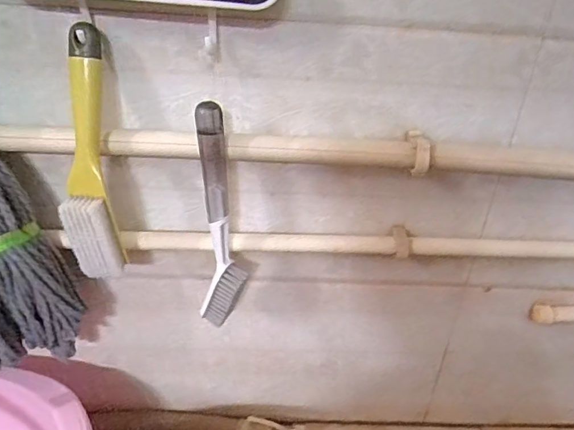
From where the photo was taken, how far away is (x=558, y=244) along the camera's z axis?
1.713 ft

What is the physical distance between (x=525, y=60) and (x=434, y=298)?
0.310 metres

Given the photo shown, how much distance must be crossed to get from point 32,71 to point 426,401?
0.665 metres

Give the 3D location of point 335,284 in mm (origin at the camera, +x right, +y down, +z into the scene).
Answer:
(62, 88, 565)

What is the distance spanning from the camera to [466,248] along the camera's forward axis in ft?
1.718

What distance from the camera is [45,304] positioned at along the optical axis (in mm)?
464

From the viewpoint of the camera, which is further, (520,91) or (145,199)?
(145,199)

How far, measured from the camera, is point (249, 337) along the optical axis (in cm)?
62.5

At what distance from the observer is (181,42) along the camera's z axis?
403 millimetres

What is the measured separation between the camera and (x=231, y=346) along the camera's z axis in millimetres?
637

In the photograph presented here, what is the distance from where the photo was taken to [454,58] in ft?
1.324

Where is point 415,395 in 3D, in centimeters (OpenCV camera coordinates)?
(19.8, 27.9, 68.0)

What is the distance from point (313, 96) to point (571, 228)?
0.348 metres

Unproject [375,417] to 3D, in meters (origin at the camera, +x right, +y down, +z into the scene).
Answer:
(0.141, 0.320, 0.703)

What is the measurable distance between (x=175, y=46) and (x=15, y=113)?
172mm

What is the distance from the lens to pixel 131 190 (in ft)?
1.640

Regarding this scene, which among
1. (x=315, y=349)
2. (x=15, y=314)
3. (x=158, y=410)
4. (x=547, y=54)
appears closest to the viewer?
(x=547, y=54)

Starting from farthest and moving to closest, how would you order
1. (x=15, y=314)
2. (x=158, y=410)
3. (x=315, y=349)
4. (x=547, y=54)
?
1. (x=158, y=410)
2. (x=315, y=349)
3. (x=15, y=314)
4. (x=547, y=54)

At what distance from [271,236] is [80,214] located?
0.187 m

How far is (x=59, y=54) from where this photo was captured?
1.373ft

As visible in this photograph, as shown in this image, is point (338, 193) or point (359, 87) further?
point (338, 193)

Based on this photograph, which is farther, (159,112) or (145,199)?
(145,199)

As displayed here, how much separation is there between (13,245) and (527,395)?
2.373 ft
